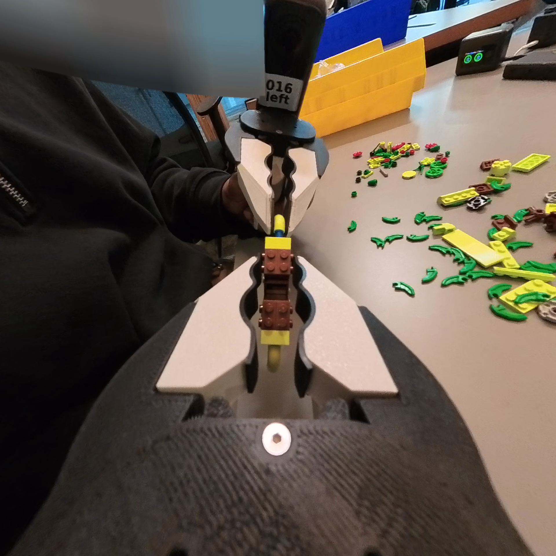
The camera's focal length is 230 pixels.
In this photo, does the point at (x=31, y=389) lie less than 0.2 metres from the point the shot was taken from? -> Yes
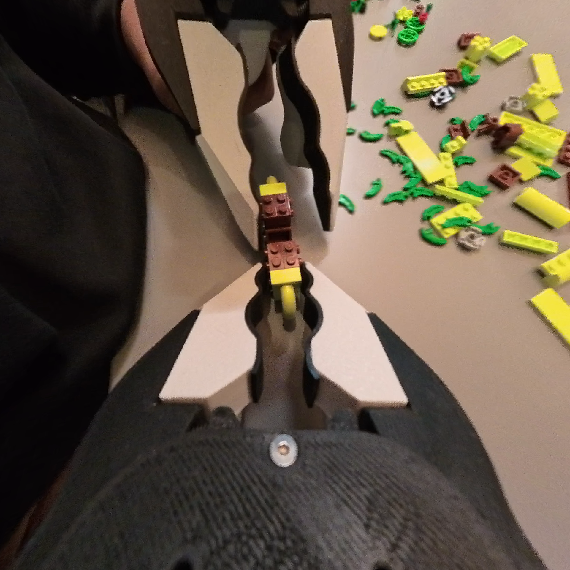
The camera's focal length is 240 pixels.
In this photo, does the point at (x=2, y=250) lie less than 0.05 metres from the point the shot was taken from? -> No
